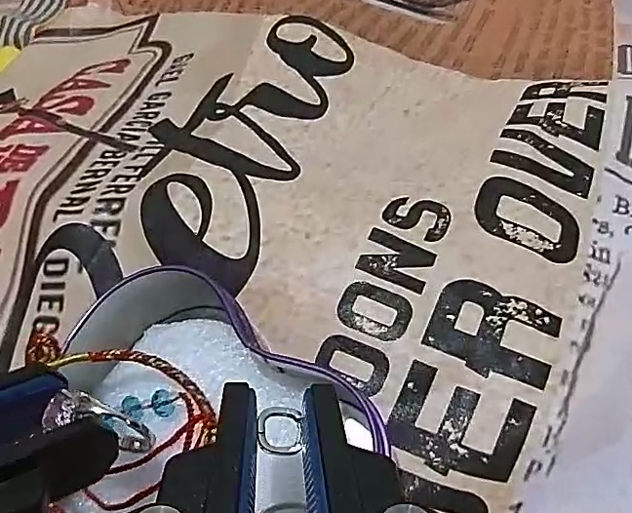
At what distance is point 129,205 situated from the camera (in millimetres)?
221

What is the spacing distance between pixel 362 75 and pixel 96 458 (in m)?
0.22

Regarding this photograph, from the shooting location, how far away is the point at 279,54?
11.77 inches

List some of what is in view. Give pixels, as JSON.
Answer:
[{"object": "small silver ring", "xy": [280, 428]}]

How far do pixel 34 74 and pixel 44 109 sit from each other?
7.7cm

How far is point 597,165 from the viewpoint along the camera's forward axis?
222mm

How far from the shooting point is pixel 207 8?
346mm

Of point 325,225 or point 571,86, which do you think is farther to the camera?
point 571,86

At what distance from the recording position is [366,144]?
248mm

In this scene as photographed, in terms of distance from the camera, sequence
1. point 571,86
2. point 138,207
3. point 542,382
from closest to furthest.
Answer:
point 542,382
point 138,207
point 571,86

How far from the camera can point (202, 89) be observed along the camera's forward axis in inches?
11.60

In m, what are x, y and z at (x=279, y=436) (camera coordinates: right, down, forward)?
(-0.009, 0.047, 0.151)

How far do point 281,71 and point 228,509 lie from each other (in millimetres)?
244

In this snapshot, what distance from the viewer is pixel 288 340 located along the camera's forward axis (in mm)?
186

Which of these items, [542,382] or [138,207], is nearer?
[542,382]

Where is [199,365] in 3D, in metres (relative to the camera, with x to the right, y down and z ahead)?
(-0.033, 0.031, 0.166)

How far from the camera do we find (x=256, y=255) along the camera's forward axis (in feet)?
0.67

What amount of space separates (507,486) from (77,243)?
0.17 m
